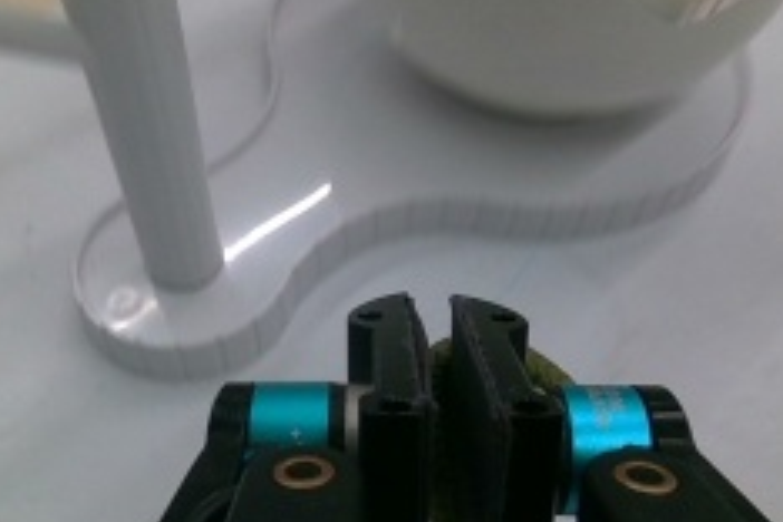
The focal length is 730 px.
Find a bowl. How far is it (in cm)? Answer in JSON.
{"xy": [587, 8], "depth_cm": 16.9}
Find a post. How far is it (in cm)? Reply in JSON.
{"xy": [138, 108], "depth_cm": 14.2}
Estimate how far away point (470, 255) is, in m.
0.215
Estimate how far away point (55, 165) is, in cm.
22.9
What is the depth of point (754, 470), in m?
0.180
